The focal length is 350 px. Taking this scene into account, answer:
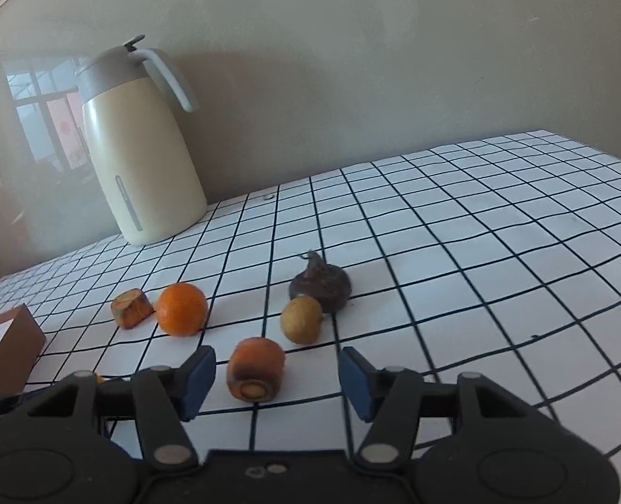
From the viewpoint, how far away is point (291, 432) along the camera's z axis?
14.8cm

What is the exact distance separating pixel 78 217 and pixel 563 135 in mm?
881

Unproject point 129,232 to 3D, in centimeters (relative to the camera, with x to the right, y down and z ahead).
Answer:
(-23.7, -2.8, 41.9)

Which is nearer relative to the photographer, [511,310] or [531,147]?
[511,310]

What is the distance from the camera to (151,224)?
1.342 feet

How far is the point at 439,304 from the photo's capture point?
0.663ft

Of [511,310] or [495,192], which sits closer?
[511,310]

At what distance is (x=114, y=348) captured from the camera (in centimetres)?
24.0

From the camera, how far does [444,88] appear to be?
0.464 meters

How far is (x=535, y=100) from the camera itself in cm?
46.3

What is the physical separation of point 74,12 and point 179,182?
37.3cm

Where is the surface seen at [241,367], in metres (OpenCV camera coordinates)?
(-0.031, 0.053, 0.154)

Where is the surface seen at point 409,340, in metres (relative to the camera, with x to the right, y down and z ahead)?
(0.055, 0.048, 0.184)

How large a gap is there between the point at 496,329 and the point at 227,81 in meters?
0.457

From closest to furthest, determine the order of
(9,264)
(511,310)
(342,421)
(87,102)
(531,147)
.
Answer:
1. (342,421)
2. (511,310)
3. (87,102)
4. (531,147)
5. (9,264)

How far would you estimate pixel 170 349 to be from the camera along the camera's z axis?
22.6 centimetres

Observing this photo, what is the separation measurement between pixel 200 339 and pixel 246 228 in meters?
0.181

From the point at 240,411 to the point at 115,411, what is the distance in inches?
3.87

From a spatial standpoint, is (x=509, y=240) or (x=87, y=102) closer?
(x=509, y=240)

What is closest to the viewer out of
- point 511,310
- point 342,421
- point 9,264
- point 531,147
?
point 342,421

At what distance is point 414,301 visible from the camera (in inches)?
8.27

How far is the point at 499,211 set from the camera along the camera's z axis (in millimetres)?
282

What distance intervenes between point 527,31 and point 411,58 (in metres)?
0.233
